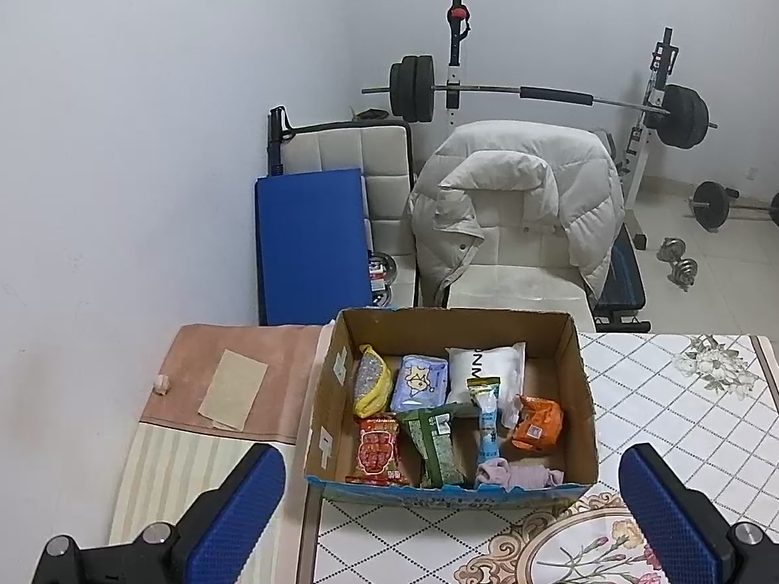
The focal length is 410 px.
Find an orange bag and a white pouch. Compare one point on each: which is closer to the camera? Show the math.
Orange bag: pixel (537, 428), depth ≈ 49.8 cm
White pouch: pixel (504, 362), depth ≈ 55.1 cm
Compare the depths: 49.8 < 55.1
Closer to the camera: orange bag
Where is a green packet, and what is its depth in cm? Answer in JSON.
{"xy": [426, 425], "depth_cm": 49.5}
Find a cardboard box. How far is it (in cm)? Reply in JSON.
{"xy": [392, 332], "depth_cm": 58.2}
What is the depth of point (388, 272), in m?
1.143
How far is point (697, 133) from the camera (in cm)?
146.3
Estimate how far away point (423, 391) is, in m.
0.553
